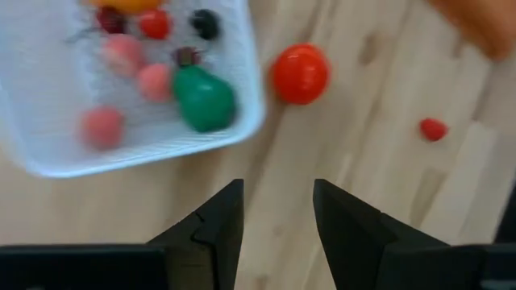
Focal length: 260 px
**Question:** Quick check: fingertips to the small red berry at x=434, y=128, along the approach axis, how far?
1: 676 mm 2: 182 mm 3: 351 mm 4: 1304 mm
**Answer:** 2: 182 mm

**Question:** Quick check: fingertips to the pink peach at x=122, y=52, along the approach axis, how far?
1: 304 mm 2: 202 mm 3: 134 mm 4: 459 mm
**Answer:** 3: 134 mm

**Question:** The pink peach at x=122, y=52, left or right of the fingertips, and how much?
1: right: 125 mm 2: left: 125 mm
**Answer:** 2: left: 125 mm

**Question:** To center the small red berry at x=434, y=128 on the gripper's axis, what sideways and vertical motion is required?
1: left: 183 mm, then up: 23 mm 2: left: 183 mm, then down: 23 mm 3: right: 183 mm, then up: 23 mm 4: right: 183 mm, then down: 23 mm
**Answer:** 4: right: 183 mm, then down: 23 mm

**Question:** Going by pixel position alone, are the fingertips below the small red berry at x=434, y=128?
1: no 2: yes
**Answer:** 2: yes

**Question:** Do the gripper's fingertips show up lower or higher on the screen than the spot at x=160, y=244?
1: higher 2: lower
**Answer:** 1: higher

